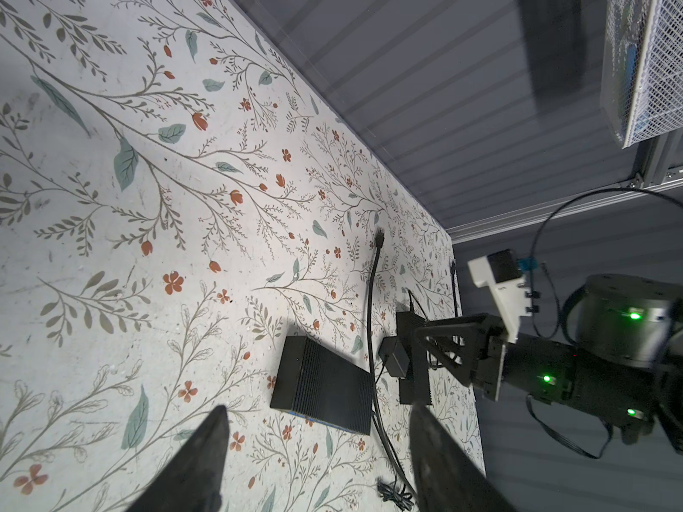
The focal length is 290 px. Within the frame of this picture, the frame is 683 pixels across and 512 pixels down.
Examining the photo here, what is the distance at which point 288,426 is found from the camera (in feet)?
0.928

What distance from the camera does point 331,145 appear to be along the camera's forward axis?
465mm

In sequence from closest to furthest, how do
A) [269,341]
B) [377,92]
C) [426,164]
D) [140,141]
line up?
[140,141], [269,341], [377,92], [426,164]

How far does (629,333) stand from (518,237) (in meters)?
0.687

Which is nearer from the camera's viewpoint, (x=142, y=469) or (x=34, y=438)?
(x=34, y=438)

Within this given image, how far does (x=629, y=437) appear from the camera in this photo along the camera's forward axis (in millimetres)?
281

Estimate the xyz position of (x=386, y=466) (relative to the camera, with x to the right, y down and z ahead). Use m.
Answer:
(0.061, 0.276, 0.408)

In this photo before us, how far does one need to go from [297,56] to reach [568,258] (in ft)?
2.640

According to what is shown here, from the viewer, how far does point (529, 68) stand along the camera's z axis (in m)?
0.485

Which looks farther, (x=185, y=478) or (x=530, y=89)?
(x=530, y=89)

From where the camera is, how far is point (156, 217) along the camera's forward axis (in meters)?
0.218

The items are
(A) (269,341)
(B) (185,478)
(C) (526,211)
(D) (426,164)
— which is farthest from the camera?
(C) (526,211)

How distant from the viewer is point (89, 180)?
0.608 ft

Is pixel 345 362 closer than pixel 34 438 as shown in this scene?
No

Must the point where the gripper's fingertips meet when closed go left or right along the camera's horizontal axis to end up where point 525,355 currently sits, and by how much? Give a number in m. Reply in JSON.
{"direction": "right", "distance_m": 0.203}

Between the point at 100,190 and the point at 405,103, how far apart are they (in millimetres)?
497

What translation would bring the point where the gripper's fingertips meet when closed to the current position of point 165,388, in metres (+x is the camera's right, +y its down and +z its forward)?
(-0.120, 0.040, 0.106)

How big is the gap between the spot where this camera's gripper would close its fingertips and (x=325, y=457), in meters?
0.271

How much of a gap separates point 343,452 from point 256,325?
189mm

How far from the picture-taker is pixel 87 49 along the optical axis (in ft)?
0.655

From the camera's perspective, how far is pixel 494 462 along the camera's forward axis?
0.772 metres

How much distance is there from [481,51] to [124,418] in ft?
1.954

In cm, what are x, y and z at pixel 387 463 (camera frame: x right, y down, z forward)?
(6.3, 27.3, 41.0)

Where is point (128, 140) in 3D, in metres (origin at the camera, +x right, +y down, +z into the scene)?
(-0.167, -0.085, 0.212)

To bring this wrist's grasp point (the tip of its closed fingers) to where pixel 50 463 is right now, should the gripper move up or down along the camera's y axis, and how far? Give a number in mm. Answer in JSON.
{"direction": "down", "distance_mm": 56}

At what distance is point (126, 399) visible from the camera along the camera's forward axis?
0.587 ft

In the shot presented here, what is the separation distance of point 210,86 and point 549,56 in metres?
0.503
